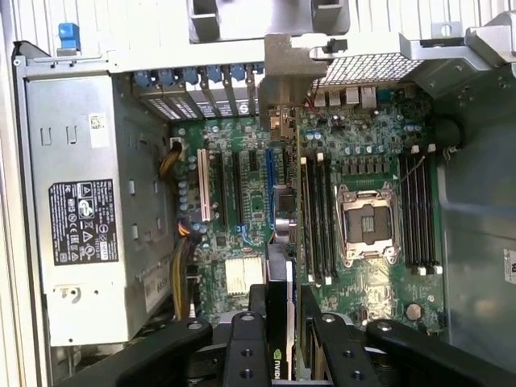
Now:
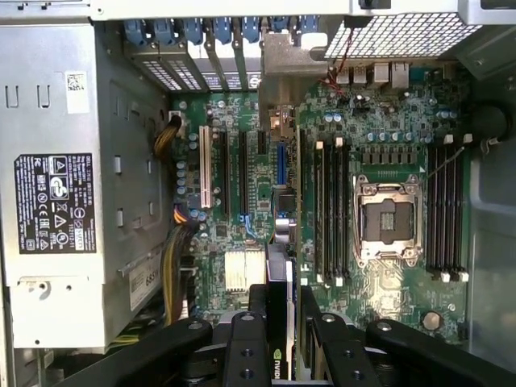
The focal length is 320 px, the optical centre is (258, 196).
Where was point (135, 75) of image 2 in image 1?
[142, 110]
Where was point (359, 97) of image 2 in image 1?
[335, 117]
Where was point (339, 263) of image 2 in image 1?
[328, 264]
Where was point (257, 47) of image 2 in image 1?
[244, 83]
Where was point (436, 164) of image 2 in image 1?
[407, 171]
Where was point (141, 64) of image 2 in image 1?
[147, 101]
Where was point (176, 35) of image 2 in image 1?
[176, 77]
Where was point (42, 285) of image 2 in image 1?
[73, 291]
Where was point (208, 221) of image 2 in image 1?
[209, 233]
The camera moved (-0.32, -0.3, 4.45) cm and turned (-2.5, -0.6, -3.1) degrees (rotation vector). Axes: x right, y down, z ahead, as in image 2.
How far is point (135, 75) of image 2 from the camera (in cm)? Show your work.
In image 1: (142, 110)
Lens distortion: small
Corrected for the turn = (142, 110) rotated by (2.5, 0.6, 3.1) degrees = (150, 89)
Parallax in x = 150 − 135 = 15 px
Pixels from centre = 150 − 258 = -108 px
Depth = (focal length × move right − pixels from centre × move ahead) / parallax = (320 × (-0.32) − (-108) × 4.45) / 15 = (-102.4 − (-480.6)) / 15 = 378.2 / 15 = 25.2 cm
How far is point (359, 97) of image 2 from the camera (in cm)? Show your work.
In image 1: (335, 117)
Lens distortion: small
Corrected for the turn = (335, 117) rotated by (2.5, 0.6, 3.1) degrees = (344, 106)
Parallax in x = 344 − 359 = -15 px
Pixels from centre = 344 − 258 = 86 px
Depth = (focal length × move right − pixels from centre × move ahead) / parallax = (320 × (-0.32) − 86 × 4.45) / (-15) = (-102.4 − 382.7) / (-15) = -485.1 / (-15) = 32.3 cm
